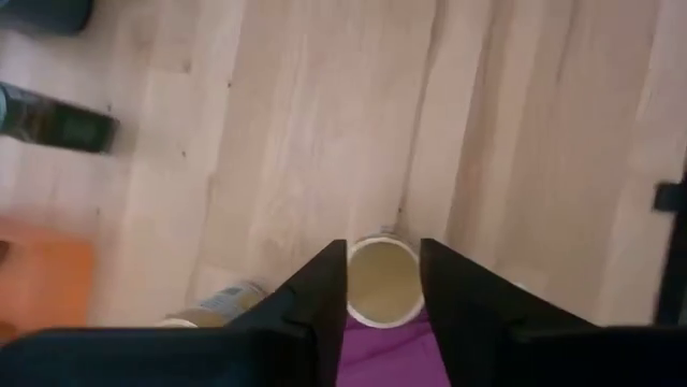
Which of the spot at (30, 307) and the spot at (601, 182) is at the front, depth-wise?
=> spot at (601, 182)
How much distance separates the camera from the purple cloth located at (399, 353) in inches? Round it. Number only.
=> 12
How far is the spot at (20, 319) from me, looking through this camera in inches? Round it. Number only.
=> 15
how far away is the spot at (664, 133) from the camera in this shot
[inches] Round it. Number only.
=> 12
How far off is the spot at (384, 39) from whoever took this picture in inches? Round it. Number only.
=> 13
